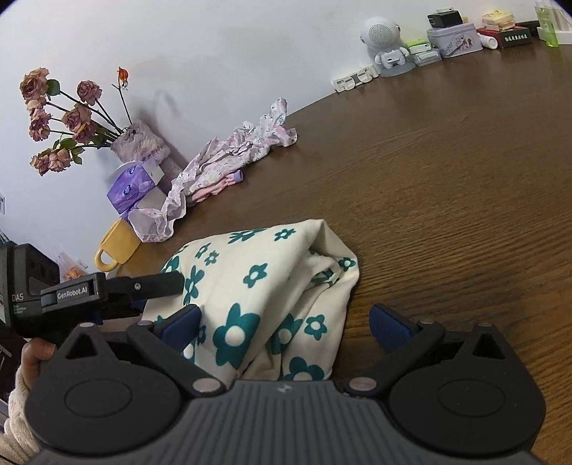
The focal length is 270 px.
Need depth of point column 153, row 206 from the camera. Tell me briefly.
The camera is separated from point column 153, row 206 by 0.628m.
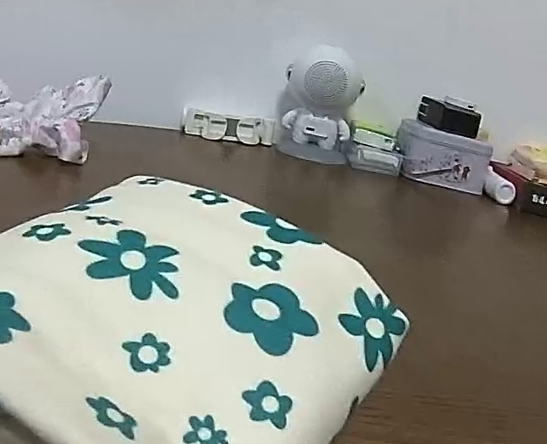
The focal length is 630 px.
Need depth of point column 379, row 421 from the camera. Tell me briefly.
The camera is separated from point column 379, row 421 by 0.251m.
